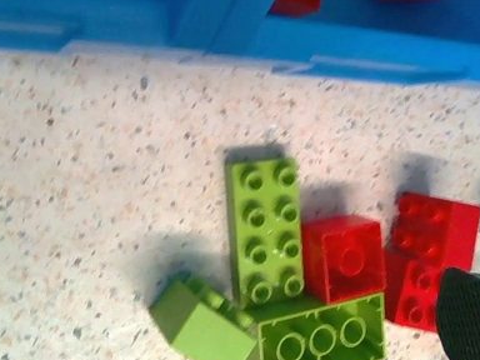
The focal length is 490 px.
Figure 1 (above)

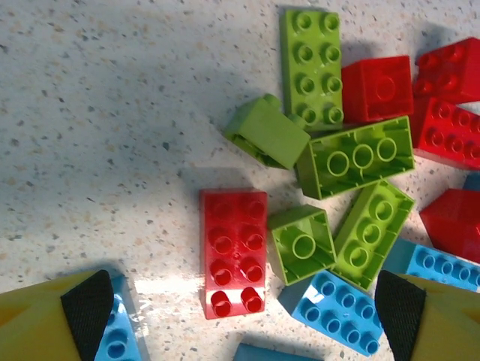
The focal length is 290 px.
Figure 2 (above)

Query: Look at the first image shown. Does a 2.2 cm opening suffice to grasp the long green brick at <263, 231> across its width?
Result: No.
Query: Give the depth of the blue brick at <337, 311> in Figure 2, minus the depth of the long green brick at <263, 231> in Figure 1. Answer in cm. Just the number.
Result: -4.7
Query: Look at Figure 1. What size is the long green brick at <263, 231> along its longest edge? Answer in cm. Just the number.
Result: 6.2
